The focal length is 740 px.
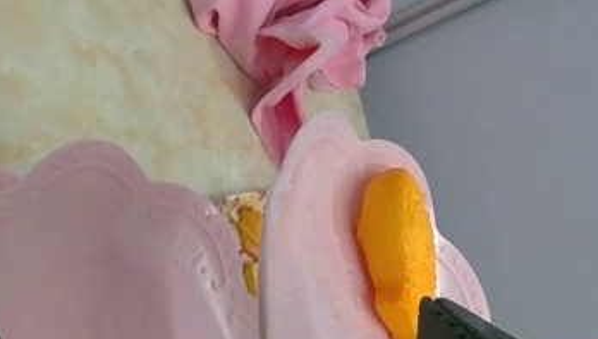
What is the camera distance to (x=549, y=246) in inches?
32.30

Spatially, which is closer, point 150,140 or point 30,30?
point 30,30

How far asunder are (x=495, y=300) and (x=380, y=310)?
0.656m

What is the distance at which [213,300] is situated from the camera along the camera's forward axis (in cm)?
31.5

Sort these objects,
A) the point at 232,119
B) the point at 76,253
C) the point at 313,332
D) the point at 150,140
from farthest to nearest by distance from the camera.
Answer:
the point at 232,119 → the point at 150,140 → the point at 76,253 → the point at 313,332

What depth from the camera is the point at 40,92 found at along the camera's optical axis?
428 mm

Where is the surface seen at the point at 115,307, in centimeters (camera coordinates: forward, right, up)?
(27.2, -6.9, -5.2)

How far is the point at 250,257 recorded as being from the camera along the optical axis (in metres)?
0.544

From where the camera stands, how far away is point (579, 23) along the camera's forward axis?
846mm

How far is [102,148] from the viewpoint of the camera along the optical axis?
0.267m

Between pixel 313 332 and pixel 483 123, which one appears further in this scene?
pixel 483 123

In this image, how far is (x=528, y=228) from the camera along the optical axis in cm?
83.5

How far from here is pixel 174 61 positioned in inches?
22.25

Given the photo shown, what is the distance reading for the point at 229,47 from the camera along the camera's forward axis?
634 millimetres

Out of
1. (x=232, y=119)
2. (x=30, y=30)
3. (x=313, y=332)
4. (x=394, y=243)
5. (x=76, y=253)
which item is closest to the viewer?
(x=313, y=332)

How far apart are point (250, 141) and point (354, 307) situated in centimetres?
41.9

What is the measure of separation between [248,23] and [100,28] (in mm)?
155

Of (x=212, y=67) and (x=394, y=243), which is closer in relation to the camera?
(x=394, y=243)

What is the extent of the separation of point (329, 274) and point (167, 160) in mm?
330

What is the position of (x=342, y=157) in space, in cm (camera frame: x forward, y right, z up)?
(22.0, 1.2, 0.3)

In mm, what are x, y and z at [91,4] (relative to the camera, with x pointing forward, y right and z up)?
(501, -142, 113)

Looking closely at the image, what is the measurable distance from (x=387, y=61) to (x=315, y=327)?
793 millimetres

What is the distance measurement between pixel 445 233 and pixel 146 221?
62.9cm
